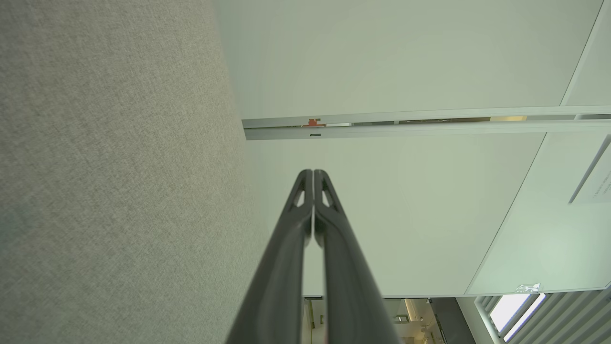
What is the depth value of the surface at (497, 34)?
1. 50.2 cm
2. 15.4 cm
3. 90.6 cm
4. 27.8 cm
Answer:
1
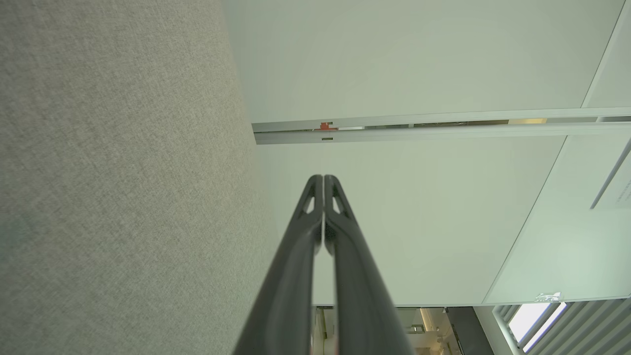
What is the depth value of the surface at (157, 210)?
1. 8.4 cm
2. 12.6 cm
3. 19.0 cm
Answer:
3
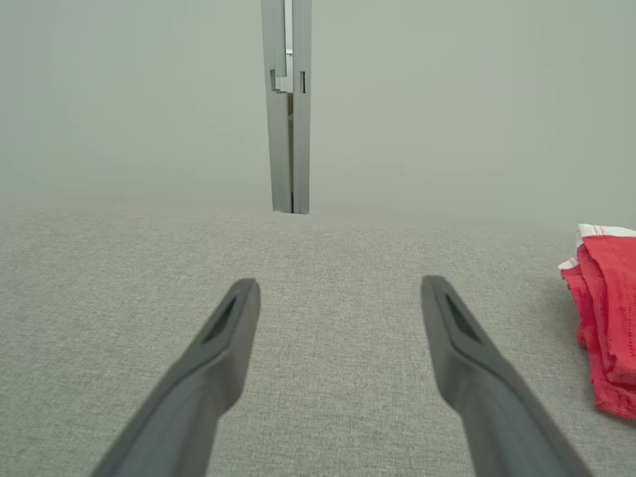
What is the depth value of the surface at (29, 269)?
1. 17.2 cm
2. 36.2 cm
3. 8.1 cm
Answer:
2
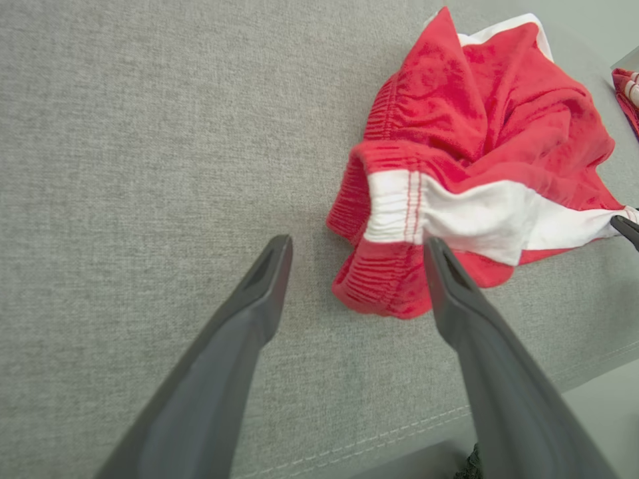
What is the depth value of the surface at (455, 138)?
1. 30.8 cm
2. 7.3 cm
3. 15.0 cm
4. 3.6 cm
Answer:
3
